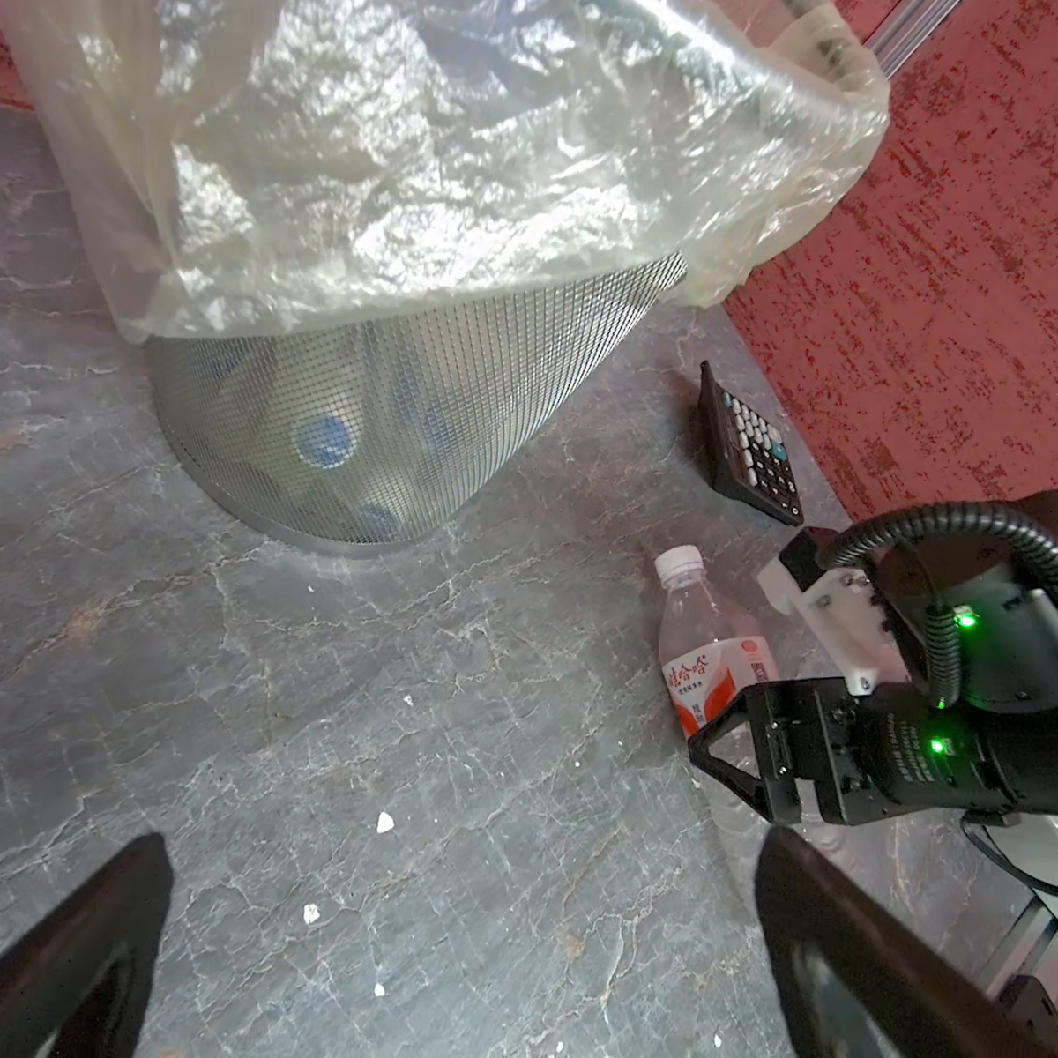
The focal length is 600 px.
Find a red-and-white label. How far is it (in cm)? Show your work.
Location: (725, 666)
Endpoints: (673, 701), (772, 657)
Size in pixels = sqrt((772 - 673)^2 + (701 - 657)^2) = 108 px
True size: about 7.4 cm
Distance = focal length * true size / size in pixels = 600 * 7.4 / 108 = 41.1 cm
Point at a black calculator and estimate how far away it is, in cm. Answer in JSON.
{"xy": [742, 438], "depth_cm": 57.6}
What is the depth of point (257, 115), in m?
0.11
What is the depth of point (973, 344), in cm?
60.3
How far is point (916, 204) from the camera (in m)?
0.63
